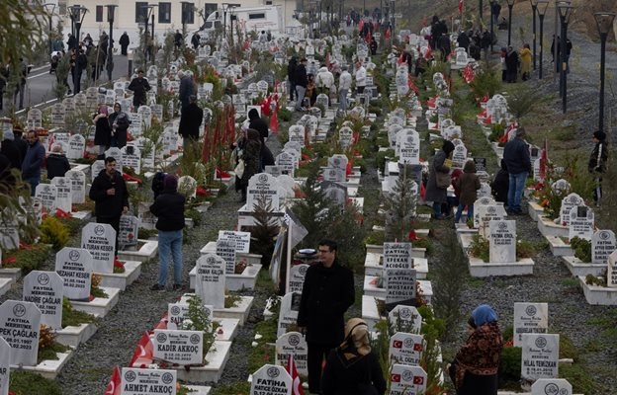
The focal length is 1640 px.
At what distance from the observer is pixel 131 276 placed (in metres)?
20.5

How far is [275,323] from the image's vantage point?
18.0 m

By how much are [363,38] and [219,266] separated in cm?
5149

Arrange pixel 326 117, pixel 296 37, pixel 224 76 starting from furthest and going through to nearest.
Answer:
pixel 296 37 → pixel 224 76 → pixel 326 117

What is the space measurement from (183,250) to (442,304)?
6111 mm

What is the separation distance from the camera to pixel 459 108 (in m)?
41.6

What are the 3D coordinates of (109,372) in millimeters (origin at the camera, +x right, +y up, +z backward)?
(-1973, -1738, -16250)

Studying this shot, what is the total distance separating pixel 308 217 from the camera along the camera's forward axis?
20266 mm

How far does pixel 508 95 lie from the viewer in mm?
45438

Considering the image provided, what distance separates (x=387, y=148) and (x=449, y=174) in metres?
8.65

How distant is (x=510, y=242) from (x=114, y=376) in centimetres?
895

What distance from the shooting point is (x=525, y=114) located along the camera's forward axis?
37.7 m

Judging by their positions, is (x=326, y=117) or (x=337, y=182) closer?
(x=337, y=182)

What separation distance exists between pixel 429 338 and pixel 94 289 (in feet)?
16.8

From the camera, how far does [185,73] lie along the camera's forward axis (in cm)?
4134

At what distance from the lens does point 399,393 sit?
569 inches

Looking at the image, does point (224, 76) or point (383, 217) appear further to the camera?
point (224, 76)

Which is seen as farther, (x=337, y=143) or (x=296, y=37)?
(x=296, y=37)

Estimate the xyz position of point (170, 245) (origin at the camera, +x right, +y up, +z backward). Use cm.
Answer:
(-168, -59, -2003)

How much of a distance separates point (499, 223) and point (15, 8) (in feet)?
37.2

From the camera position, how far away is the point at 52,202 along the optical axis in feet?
79.4

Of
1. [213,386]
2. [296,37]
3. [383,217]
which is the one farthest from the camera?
[296,37]

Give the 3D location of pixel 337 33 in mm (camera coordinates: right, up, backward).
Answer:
(1295, 7311, -72875)
